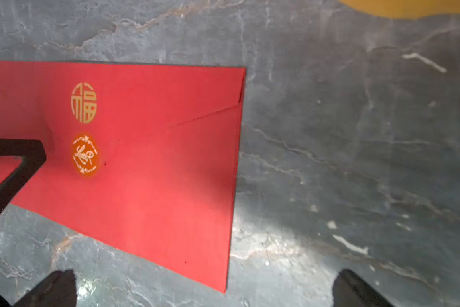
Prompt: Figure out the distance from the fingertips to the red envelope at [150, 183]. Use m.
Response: 0.077 meters

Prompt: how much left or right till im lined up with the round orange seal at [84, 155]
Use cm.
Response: left: 8.2 centimeters

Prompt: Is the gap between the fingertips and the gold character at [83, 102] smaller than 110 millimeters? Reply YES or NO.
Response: NO

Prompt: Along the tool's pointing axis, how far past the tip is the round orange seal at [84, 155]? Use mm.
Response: 95 millimeters

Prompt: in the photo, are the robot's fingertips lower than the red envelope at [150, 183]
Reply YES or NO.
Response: YES

